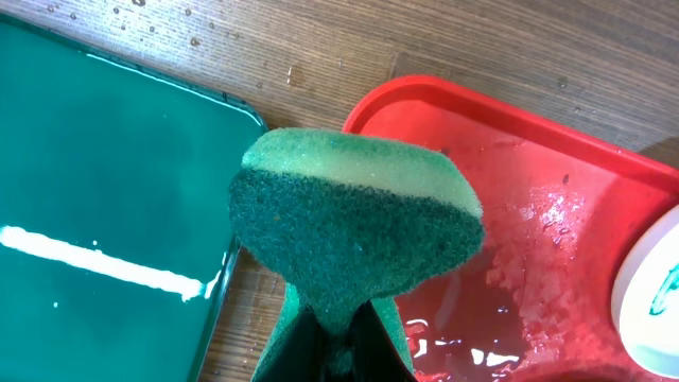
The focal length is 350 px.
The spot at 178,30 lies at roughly 0.198m from the camera.
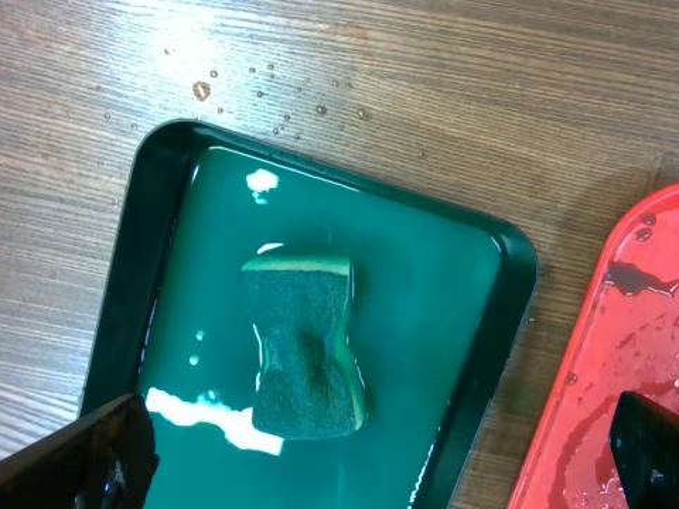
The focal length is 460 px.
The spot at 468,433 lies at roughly 0.221m from the camera.
